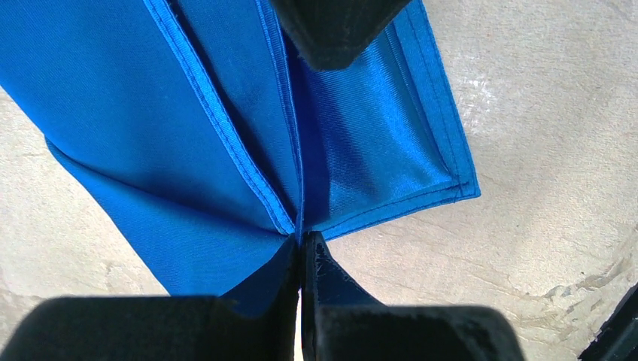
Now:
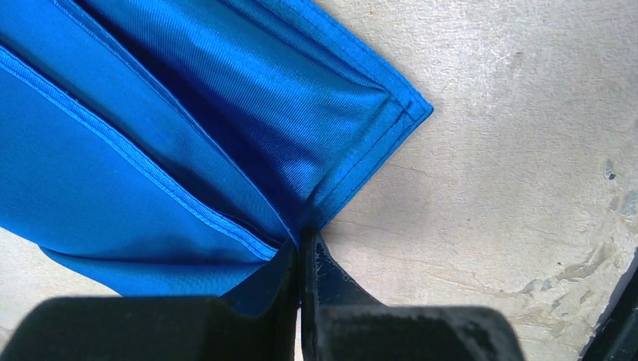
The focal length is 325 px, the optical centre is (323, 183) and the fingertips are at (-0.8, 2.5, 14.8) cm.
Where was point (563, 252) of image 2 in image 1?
[588, 263]
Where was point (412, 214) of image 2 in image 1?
[470, 216]
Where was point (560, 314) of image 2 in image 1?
[571, 319]
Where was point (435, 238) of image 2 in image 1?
[484, 239]
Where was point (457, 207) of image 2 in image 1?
[510, 213]
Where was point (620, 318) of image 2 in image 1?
[618, 327]
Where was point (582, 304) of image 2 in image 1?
[592, 311]
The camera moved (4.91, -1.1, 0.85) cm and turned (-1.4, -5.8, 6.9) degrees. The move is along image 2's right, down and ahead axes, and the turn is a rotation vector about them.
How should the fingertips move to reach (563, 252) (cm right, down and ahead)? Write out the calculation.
In image 1: (588, 263)
Lens distortion: small
Corrected for the turn = (588, 263) rotated by (1.4, 5.8, -6.9) degrees = (655, 225)
Parallax in x = 655 − 563 = 92 px
Pixels from centre = 655 − 323 = 332 px
Depth = (focal length × move right − pixels from centre × move ahead) / parallax = (325 × 4.91 − 332 × 0.85) / 92 = (1595.75 − 282.2) / 92 = 1313.55 / 92 = 14.3 cm
Right of the camera ≈ 10.7 cm
Down from the camera ≈ 3.1 cm
Offset = (right, down, depth) − fingertips = (10.7, 3.1, 14.3) − (-0.8, 2.5, 14.8) = (11.5, 0.6, -0.5) cm
If I closed now, would that point be between the fingertips? no
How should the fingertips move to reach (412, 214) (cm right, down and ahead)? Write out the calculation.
In image 1: (470, 216)
Lens distortion: small
Corrected for the turn = (470, 216) rotated by (1.4, 5.8, -6.9) degrees = (514, 189)
Parallax in x = 514 − 412 = 102 px
Pixels from centre = 514 − 323 = 191 px
Depth = (focal length × move right − pixels from centre × move ahead) / parallax = (325 × 4.91 − 191 × 0.85) / 102 = (1595.75 − 162.35) / 102 = 1433.4 / 102 = 14.1 cm
Right of the camera = (x − centre x) × depth / focal length = (412 − 323) × 14.1 / 325 = 3.9 cm
Down from the camera = (y − centre y) × depth / focal length = (214 − 183) × 14.1 / 325 = 1.3 cm
Offset = (right, down, depth) − fingertips = (3.9, 1.3, 14.1) − (-0.8, 2.5, 14.8) = (4.7, -1.2, -0.7) cm
If I closed now, would that point be between the fingertips? maybe
